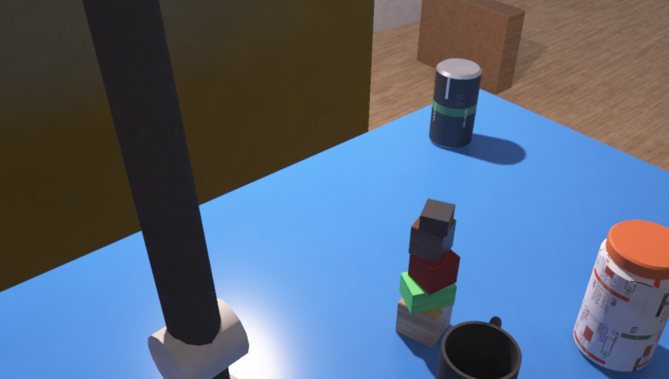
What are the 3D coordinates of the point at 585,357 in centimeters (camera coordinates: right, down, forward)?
(25.4, 17.0, 64.9)

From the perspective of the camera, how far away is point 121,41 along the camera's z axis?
0.365 meters

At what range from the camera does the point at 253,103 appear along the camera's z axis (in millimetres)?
1199

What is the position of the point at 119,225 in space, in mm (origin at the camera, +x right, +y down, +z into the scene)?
(-377, 63, 1124)

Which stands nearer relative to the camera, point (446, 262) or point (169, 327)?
point (169, 327)

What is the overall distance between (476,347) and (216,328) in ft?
0.794

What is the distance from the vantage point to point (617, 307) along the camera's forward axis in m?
0.590

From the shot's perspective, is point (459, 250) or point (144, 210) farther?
point (459, 250)

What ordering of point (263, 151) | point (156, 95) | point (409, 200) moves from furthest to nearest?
point (263, 151)
point (409, 200)
point (156, 95)

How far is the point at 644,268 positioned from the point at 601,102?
2.728 meters

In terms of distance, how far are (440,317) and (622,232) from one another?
0.621ft

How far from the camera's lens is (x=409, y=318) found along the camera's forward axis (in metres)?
0.652

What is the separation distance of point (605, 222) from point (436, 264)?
1.118 ft

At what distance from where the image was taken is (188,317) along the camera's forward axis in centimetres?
47.6

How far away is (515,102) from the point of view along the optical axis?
119.74 inches

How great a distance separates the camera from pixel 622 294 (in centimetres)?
58.1

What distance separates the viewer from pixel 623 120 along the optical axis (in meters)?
2.907

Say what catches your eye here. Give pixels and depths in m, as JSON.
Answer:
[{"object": "can", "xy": [454, 103], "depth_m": 0.927}, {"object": "jar", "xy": [626, 298], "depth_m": 0.579}]
